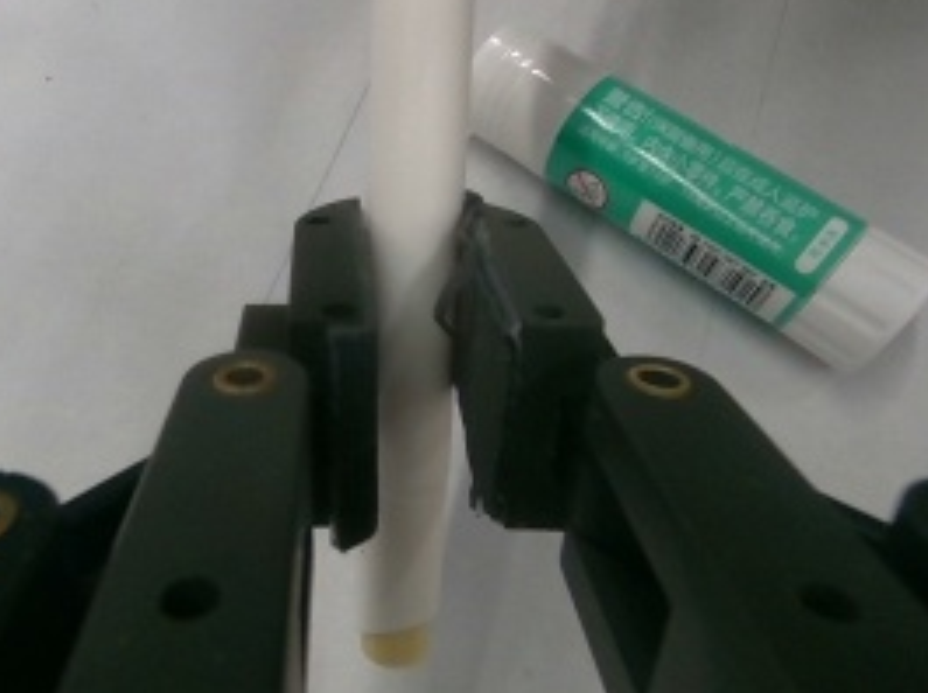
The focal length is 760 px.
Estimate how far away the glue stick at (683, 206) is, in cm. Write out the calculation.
Physical size: about 2.3 cm
Edges: (658, 249), (723, 141)
Size in the image = sqrt((723 - 658)^2 + (249 - 141)^2) = 126 px
Depth = focal length * physical size / size in the image = 760 * 2.3 / 126 = 13.9 cm
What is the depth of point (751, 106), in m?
0.18
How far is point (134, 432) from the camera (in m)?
0.16
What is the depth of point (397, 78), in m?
0.09
